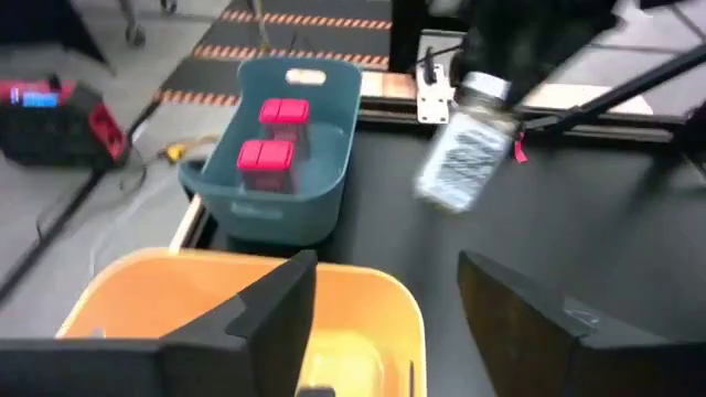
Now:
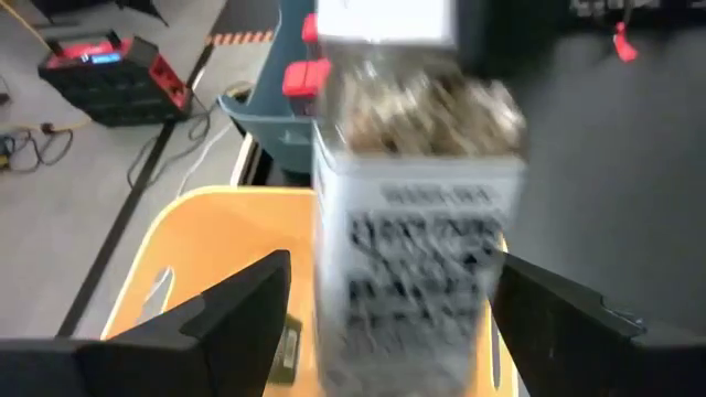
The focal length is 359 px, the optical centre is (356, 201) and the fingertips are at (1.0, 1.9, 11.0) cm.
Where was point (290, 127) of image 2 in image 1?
[239, 199]
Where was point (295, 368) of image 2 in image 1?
out of view
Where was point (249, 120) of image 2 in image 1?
[203, 188]
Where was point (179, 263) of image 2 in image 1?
[109, 323]
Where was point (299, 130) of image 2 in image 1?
[250, 203]
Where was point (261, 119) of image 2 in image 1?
[214, 188]
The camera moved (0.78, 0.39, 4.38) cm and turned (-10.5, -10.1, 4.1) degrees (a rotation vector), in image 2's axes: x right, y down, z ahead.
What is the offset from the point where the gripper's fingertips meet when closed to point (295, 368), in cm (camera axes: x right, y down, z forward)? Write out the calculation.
In image 1: out of view, so can't triangulate
Depth ≈ 32.2 cm
Right of the camera = (x − centre x) × depth / focal length = (295 − 356) × 32.2 / 359 = -5.5 cm
Down from the camera = (y − centre y) × depth / focal length = (368 − 201) × 32.2 / 359 = 15.0 cm
Offset = (right, down, depth) − fingertips = (-5.5, 15.0, 32.2) − (1.0, 1.9, 11.0) = (-6.5, 13.1, 21.2) cm
Would closing now pinch that exact spot? no
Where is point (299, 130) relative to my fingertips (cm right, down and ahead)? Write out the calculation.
In image 1: (250, 203)
Lens distortion: small
Without the rotation = (250, 203) rotated by (10.5, 10.1, -4.1) degrees = (313, 143)
Parallax in x = 313 − 299 = 14 px
Pixels from centre = 313 − 356 = -43 px
Depth = (focal length × move right − pixels from centre × move ahead) / parallax = (359 × 0.78 − (-43) × 4.38) / 14 = (280.02 − (-188.34)) / 14 = 468.36 / 14 = 33.5 cm
Right of the camera = (x − centre x) × depth / focal length = (299 − 356) × 33.5 / 359 = -5.3 cm
Down from the camera = (y − centre y) × depth / focal length = (130 − 201) × 33.5 / 359 = -6.6 cm
Offset = (right, down, depth) − fingertips = (-5.3, -6.6, 33.5) − (1.0, 1.9, 11.0) = (-6.3, -8.5, 22.5) cm
Would closing now pinch that exact spot? no
